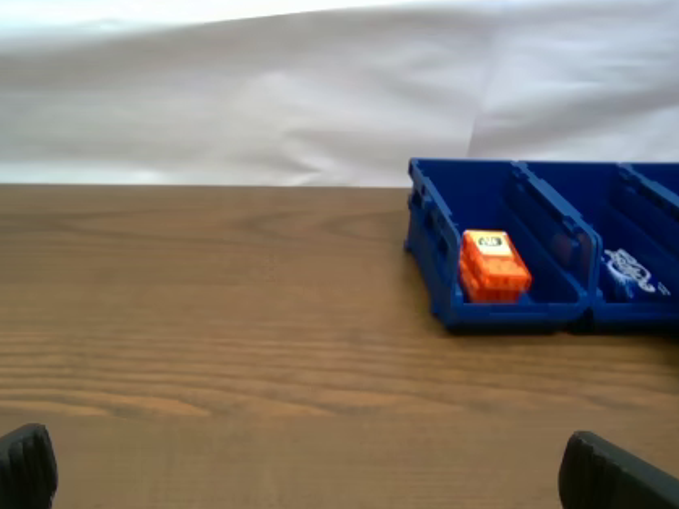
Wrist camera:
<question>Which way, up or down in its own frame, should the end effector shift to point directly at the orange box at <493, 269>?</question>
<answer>down</answer>
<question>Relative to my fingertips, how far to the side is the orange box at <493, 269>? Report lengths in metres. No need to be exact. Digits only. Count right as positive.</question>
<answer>0.13</answer>
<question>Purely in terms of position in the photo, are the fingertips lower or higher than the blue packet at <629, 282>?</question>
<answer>lower</answer>
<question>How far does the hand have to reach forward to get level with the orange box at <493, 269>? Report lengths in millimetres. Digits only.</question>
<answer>284</answer>
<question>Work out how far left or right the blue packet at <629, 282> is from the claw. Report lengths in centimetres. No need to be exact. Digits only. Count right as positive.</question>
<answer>23</answer>
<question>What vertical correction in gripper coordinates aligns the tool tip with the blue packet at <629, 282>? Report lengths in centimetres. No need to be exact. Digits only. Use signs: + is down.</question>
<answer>11</answer>
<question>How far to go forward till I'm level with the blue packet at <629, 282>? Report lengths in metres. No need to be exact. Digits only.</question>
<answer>0.29</answer>
